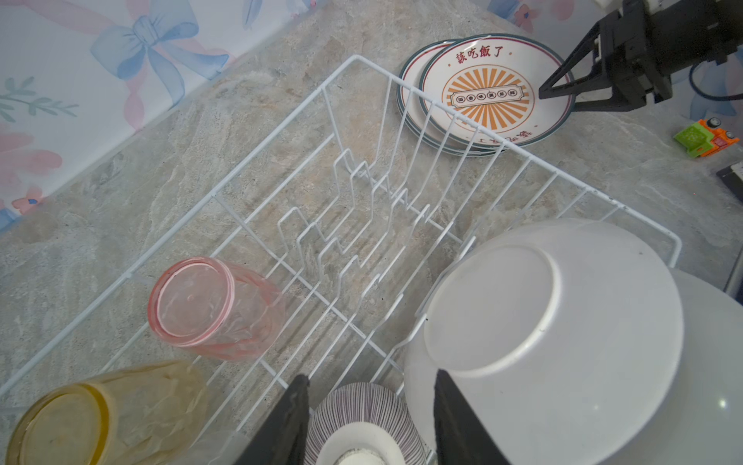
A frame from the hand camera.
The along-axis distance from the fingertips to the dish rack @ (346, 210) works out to 26.2cm.
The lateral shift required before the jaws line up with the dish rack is 2.1cm to the left.
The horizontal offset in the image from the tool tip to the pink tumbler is 10.9cm to the left.
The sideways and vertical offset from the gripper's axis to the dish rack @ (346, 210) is 2.1cm to the left and 3.6cm down.
